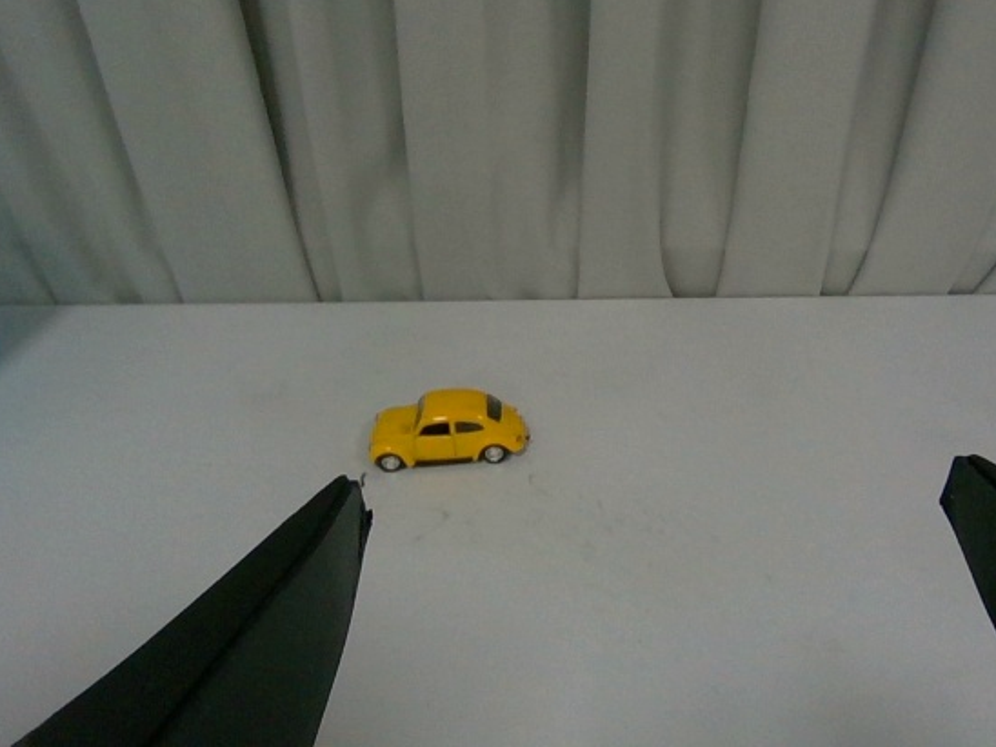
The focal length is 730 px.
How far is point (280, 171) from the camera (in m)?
0.56
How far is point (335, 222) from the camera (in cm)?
57.6
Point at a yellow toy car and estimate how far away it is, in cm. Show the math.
Location: (453, 424)
Endpoints: (371, 434), (521, 421)
Apparent span = sqrt((521 - 371)^2 + (434 - 421)^2) = 151 px
Actual span ≈ 9.6 cm
Distance = focal length * actual span / apparent span = 730 * 9.6 / 151 = 46.4 cm
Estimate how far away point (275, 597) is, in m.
0.08
